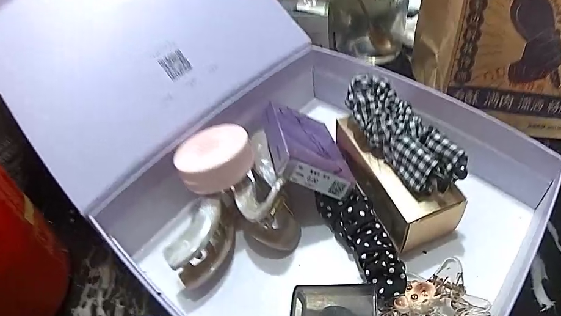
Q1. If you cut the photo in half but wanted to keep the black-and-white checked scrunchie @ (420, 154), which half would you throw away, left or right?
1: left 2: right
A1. 1: left

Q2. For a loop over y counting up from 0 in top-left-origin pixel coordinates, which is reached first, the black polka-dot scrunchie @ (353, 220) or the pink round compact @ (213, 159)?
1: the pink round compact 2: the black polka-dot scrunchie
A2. 1: the pink round compact

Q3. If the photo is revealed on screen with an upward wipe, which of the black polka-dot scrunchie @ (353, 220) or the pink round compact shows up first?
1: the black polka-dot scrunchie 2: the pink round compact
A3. 1: the black polka-dot scrunchie

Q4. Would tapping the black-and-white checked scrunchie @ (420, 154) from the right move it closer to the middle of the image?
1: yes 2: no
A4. 1: yes

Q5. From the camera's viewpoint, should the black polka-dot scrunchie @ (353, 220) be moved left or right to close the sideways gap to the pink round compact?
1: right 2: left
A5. 2: left

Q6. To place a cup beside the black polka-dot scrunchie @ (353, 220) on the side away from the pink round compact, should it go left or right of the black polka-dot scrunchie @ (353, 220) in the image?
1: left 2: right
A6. 2: right

